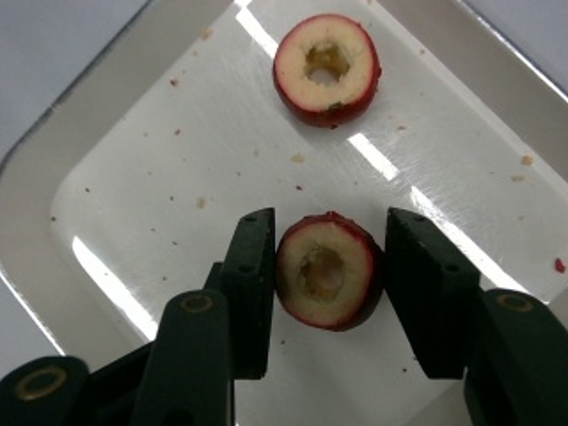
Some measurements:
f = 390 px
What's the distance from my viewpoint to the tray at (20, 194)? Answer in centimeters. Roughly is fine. The tray at (20, 194) appears at a camera distance of 13 cm.
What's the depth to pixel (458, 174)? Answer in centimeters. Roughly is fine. From the viewpoint of this photo, pixel (458, 174) is 11 cm away.
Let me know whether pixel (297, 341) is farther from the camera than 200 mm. No.
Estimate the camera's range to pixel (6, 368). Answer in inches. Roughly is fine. The distance between the lens and pixel (6, 368) is 6 in.
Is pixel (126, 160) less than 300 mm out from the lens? Yes.
